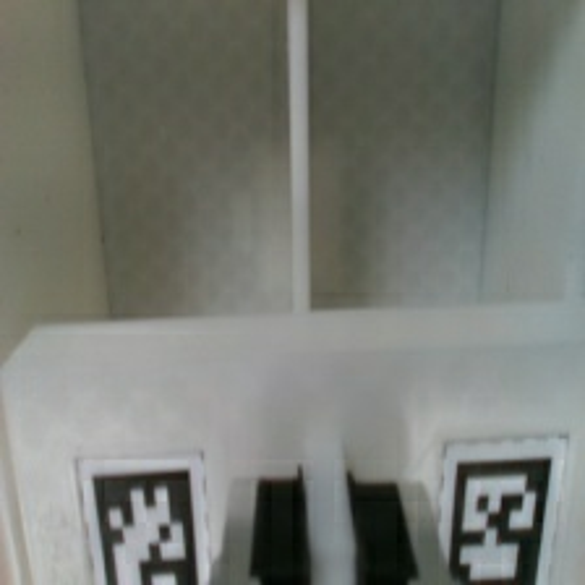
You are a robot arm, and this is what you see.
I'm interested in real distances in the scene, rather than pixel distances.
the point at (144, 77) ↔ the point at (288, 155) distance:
1.8 inches
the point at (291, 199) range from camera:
5.2 inches
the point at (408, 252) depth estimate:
5.4 inches
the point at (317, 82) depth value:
5.0 inches
